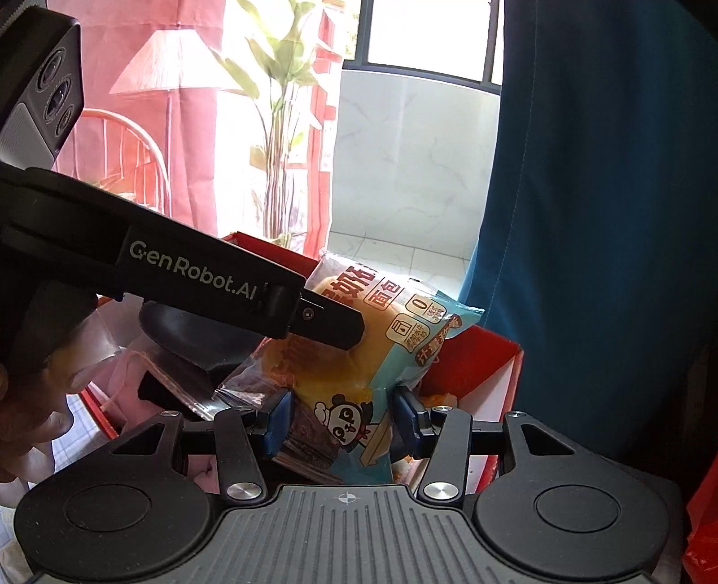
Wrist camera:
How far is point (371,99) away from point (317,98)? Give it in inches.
42.4in.
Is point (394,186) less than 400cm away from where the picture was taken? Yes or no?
Yes.
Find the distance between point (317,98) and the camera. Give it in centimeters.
73.3cm.
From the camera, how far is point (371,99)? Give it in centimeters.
157.5cm.
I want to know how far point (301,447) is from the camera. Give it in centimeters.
14.0cm.
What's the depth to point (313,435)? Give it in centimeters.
13.9cm.
